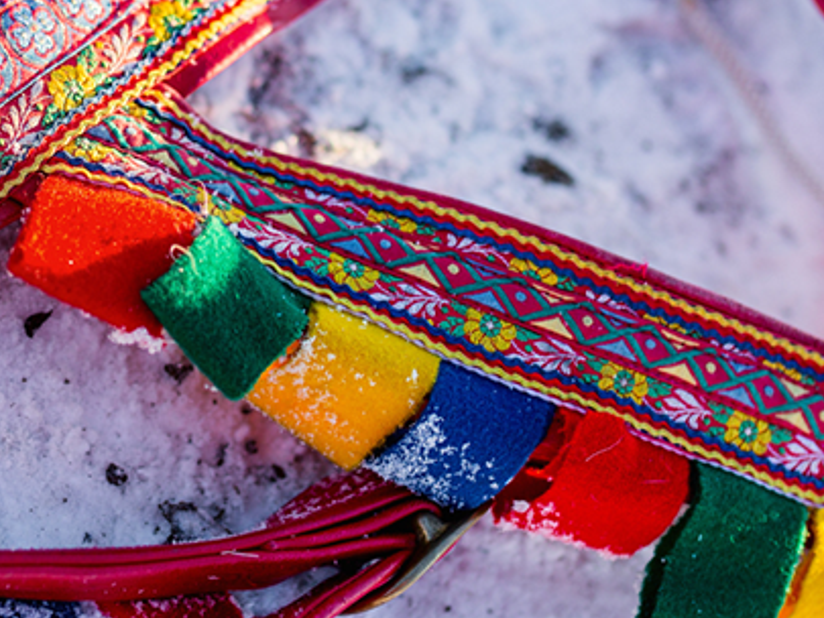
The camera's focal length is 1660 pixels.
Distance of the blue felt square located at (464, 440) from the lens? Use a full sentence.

The range from the camera to the blue felt square located at (464, 440) is 39.3 centimetres.

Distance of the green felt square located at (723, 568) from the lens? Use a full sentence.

The range from the camera to the green felt square located at (723, 568) is 40.0 centimetres.

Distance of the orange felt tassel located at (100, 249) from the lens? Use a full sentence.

The range from the camera to the orange felt tassel located at (100, 249) is 38.2 centimetres.

